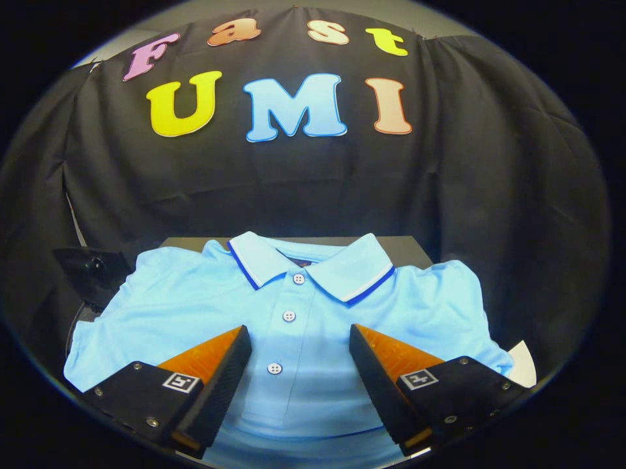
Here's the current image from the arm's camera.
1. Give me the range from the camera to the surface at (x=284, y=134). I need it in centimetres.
Estimated at 68.9 centimetres.
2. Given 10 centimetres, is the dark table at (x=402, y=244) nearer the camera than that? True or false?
false
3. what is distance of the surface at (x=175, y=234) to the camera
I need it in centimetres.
Maybe 77.8 centimetres.
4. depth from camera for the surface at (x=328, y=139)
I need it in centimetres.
About 70.5 centimetres from the camera.
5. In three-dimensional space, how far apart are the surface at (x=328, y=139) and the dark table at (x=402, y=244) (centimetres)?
The distance is about 58.2 centimetres.
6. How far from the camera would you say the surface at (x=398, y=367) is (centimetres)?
I'd estimate 8.0 centimetres.
